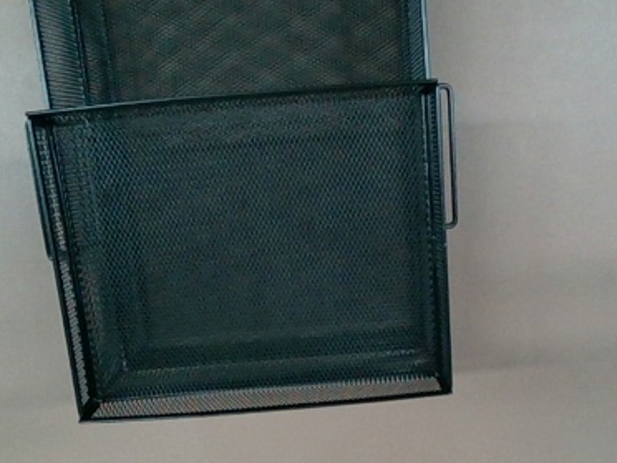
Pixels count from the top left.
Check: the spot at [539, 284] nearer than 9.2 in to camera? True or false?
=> False
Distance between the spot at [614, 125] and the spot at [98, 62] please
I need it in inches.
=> ~16.6 in
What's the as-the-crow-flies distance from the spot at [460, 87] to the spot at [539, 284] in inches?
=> It's about 7.2 in.
